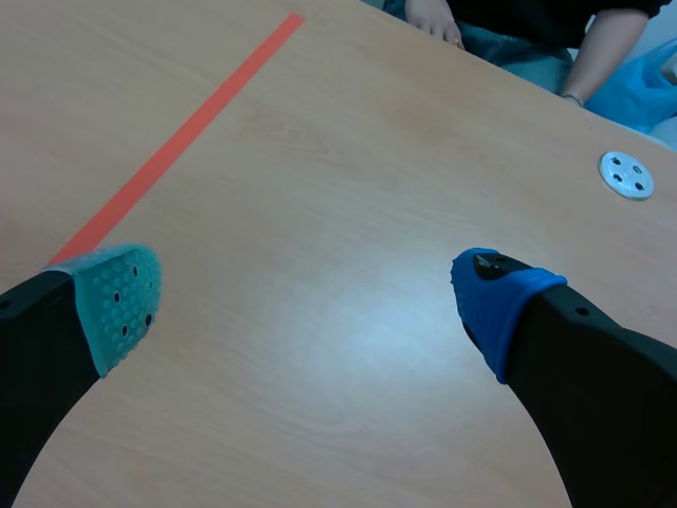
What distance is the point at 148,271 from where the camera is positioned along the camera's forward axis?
0.114m

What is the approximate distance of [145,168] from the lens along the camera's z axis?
0.379 metres

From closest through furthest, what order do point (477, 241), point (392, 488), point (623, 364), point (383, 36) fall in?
point (623, 364), point (392, 488), point (477, 241), point (383, 36)

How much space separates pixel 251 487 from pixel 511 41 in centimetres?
86.3

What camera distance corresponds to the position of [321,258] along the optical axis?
37.6cm

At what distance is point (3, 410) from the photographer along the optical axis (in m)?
0.072

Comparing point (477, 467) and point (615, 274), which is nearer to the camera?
point (477, 467)

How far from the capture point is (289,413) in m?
0.307

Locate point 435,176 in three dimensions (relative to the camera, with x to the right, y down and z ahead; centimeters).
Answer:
(10.0, -8.4, 46.2)

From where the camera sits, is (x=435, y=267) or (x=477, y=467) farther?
(x=435, y=267)

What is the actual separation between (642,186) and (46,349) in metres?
0.665

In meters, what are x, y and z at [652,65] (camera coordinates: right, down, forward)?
(1.055, -0.642, 1.403)

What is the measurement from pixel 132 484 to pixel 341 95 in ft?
1.400

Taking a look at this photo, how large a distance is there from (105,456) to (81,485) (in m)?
0.019

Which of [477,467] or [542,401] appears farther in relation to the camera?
[477,467]

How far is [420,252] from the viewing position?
406 mm

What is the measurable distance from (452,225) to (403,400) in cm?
19.0

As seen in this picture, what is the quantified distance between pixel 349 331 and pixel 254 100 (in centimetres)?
27.6

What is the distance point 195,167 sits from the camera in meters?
0.392

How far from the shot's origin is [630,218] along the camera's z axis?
51.2cm

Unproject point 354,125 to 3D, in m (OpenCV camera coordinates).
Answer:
(0.011, -0.144, 0.472)

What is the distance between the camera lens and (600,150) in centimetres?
56.8

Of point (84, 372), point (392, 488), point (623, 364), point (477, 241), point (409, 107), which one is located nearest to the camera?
point (623, 364)
